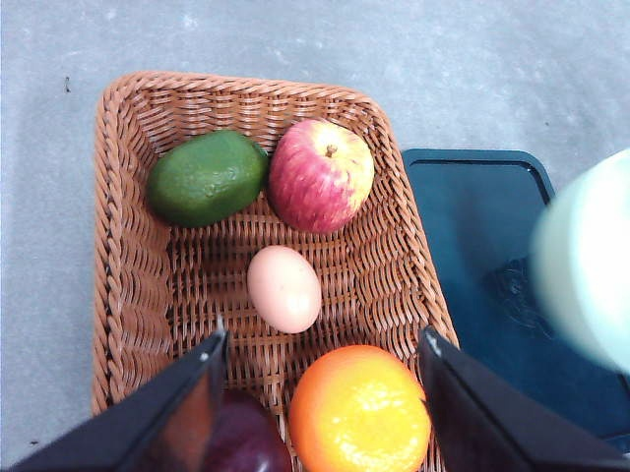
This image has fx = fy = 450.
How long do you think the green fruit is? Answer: Measured end to end, the green fruit is approximately 3.2 in.
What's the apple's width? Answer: Side to side, the width of the apple is about 2.7 in.
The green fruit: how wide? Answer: The real width of the green fruit is roughly 2.1 in.
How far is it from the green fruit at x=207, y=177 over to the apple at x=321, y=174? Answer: The distance from the green fruit to the apple is 2.7 in.
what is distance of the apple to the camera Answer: The distance between the camera and the apple comes out to 10.9 in.
